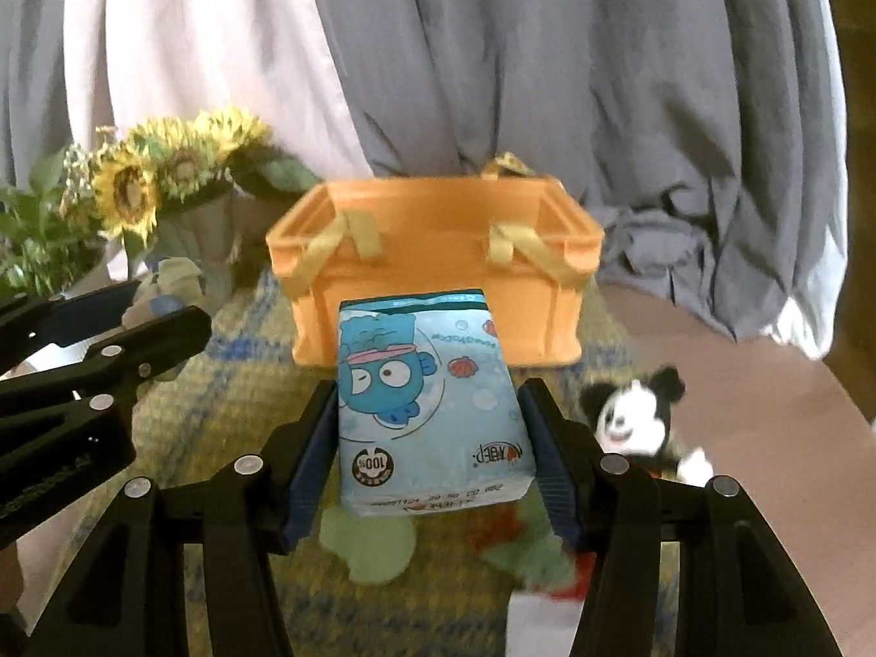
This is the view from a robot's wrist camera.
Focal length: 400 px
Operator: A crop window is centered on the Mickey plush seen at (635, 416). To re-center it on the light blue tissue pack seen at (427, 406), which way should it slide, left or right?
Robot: Left
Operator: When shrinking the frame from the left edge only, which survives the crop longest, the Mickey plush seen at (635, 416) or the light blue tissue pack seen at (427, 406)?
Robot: The Mickey plush
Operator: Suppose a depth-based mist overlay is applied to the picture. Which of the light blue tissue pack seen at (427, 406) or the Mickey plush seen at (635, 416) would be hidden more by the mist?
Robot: The Mickey plush
